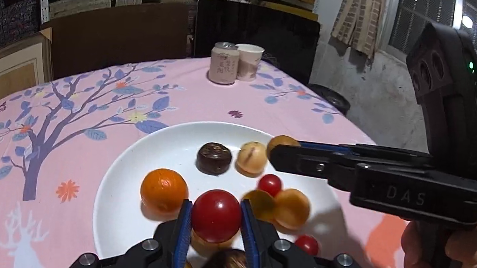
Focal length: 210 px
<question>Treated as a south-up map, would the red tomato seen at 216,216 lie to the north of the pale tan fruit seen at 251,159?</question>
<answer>yes</answer>
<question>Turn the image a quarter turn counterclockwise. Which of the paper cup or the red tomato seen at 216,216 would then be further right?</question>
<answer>the red tomato</answer>
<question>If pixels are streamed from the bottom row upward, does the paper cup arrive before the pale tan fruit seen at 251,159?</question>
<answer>no</answer>
